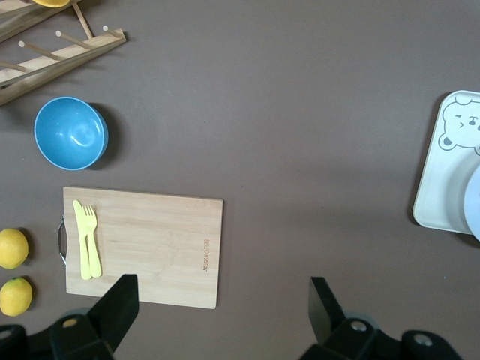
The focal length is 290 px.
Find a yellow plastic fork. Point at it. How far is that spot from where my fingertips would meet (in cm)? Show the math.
Where the fingertips would meet: pixel (224, 293), depth ≈ 16.4 cm
Yellow plastic fork: pixel (91, 217), depth ≈ 59.5 cm
Ahead = object depth - fingertip depth = 59.5 - 16.4 = 43.1 cm
Right of the fingertips ≈ -30.1 cm
Down from the fingertips ≈ 0.9 cm
Total distance = √(ahead² + right² + down²) = √(43.1² + (-30.1)² + 0.9²) = 52.6 cm
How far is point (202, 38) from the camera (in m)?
0.547
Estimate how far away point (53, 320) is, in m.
0.654
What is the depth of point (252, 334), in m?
0.637
